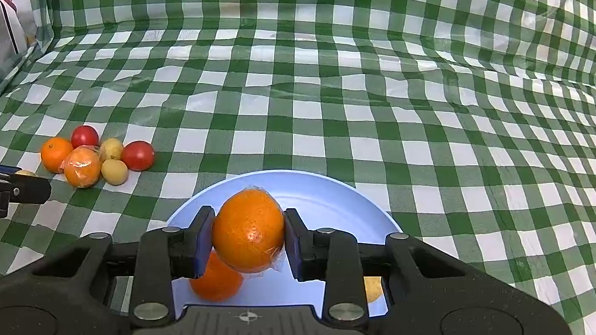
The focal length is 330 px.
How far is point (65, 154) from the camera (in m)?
0.303
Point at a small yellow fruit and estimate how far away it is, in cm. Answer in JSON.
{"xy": [115, 171], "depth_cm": 30.3}
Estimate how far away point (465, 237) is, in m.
0.256
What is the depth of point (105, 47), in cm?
50.0
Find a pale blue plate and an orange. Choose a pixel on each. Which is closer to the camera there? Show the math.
Pale blue plate: at (324, 201), depth ≈ 27.6 cm
Orange: at (248, 227), depth ≈ 12.3 cm
Compare the depths: 12.3 < 27.6
Closer: orange
